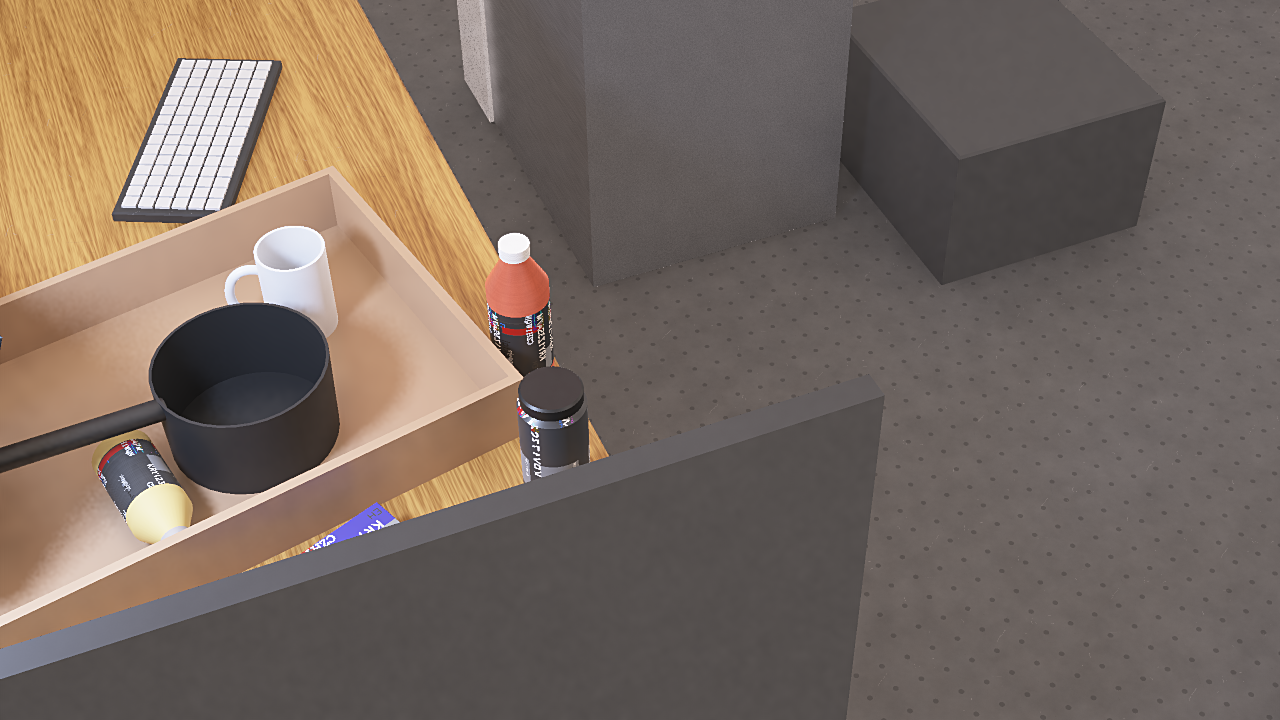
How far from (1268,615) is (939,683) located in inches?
19.12

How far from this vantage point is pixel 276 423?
163.1 cm

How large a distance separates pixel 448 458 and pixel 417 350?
17.1 centimetres

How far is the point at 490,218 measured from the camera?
122.62 inches

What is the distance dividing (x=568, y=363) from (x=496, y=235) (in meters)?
0.347

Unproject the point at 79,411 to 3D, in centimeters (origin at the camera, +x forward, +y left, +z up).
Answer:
(176.6, 56.0, -5.1)

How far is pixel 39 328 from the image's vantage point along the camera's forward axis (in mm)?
1817

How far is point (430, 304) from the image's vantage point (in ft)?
5.918

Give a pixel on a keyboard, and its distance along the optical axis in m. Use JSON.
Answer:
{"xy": [198, 140], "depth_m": 2.059}

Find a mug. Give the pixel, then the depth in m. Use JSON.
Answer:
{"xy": [292, 274], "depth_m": 1.761}

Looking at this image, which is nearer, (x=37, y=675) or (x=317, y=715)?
(x=37, y=675)

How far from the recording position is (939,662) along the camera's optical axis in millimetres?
2424

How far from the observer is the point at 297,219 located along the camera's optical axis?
1.930 metres

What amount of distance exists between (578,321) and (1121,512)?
3.008 ft

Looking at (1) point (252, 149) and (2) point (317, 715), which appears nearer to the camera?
(2) point (317, 715)

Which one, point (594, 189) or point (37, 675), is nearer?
point (37, 675)

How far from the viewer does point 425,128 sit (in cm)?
209.7

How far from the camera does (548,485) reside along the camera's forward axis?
3.343 ft

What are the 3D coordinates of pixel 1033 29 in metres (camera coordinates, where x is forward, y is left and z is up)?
(3.030, -0.674, 0.567)
